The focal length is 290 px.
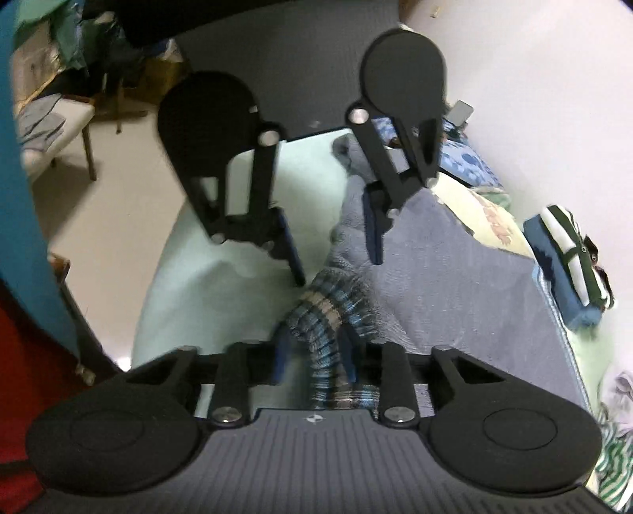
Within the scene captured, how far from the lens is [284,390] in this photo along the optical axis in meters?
0.14

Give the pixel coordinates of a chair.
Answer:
[77, 113]

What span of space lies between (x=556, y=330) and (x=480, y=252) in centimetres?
19.7

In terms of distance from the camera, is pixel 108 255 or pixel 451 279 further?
pixel 108 255

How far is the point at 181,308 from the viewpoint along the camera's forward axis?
146mm

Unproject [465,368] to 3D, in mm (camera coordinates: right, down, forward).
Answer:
(45, 33, 75)

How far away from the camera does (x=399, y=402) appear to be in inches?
2.42

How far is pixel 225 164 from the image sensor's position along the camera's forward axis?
0.11 m

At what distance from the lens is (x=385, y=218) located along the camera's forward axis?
5.84 inches

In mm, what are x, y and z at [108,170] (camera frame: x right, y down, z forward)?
(-966, -412, 1086)

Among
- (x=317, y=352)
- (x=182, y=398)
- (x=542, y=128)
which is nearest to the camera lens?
(x=182, y=398)

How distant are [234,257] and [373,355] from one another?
0.11m

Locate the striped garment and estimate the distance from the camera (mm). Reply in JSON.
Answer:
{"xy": [328, 316], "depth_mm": 148}

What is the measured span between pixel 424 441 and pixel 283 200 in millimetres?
216

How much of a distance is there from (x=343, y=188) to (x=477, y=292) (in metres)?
0.18

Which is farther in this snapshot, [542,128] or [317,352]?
[542,128]

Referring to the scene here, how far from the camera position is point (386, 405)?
6.1 cm

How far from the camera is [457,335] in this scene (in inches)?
8.47

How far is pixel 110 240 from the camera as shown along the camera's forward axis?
91.3 centimetres
